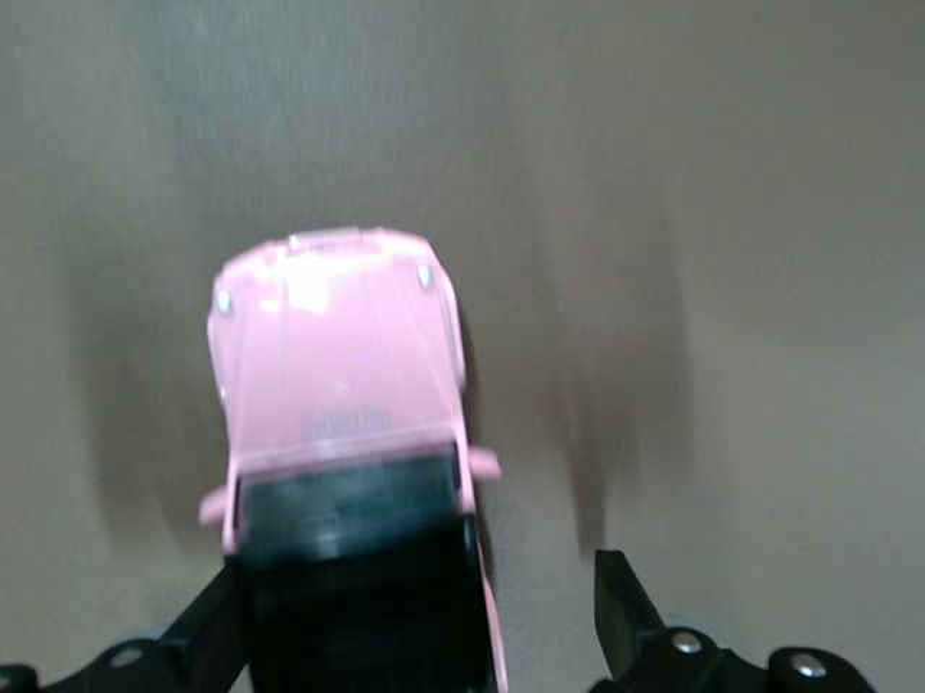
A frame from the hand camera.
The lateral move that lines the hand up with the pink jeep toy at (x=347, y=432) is 2 cm left.
